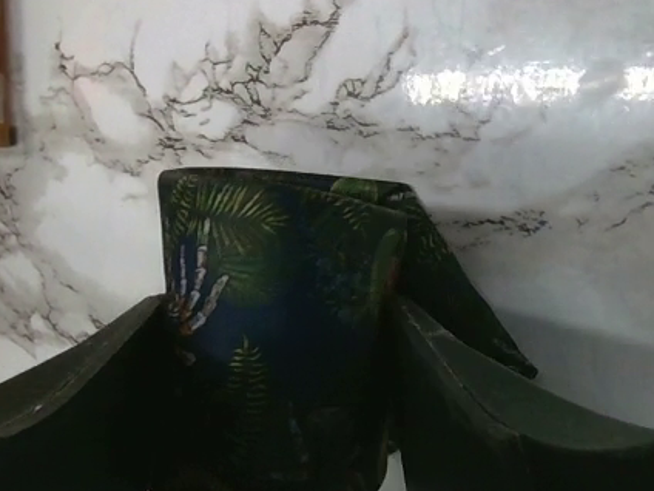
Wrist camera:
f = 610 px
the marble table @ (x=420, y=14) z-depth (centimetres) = 16.0
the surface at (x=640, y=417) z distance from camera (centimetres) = 14.0
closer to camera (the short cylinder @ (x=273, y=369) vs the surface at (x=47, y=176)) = short cylinder @ (x=273, y=369)
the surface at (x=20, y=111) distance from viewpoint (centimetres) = 27.9
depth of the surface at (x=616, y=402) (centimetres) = 14.3
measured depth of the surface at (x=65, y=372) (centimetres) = 9.5
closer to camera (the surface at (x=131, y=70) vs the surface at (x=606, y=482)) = surface at (x=606, y=482)
